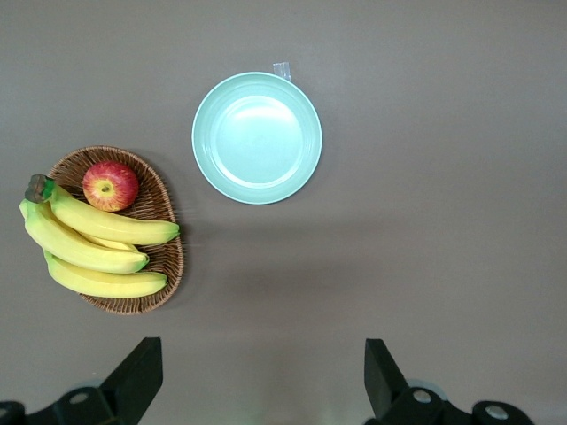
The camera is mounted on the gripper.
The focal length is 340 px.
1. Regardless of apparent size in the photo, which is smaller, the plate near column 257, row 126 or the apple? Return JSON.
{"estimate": "apple"}
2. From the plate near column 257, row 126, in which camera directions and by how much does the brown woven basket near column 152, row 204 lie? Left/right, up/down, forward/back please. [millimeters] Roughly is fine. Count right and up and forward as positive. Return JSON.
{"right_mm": -170, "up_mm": -120, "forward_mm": 19}
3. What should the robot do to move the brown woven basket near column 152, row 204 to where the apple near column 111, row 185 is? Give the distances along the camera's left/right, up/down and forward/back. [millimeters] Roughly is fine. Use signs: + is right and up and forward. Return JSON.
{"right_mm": -38, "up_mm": 25, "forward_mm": -58}
